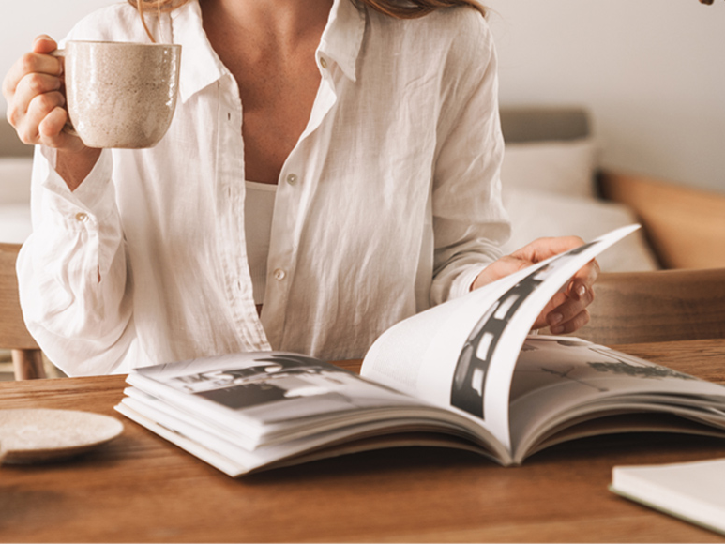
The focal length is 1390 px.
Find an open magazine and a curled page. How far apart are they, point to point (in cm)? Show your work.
Open magazine: at (431, 385), depth ≈ 97.7 cm
Curled page: at (475, 339), depth ≈ 95.0 cm
Gap in the image plane ≈ 4.5 cm
Depth gap = 97.7 - 95.0 = 2.7 cm
Straight-line distance = sqrt(gap in the image plane^2 + depth gap^2) = sqrt(4.5^2 + 2.7^2) = 5.2 cm
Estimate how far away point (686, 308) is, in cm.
141.0
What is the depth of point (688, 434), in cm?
97.0
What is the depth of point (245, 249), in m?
1.382
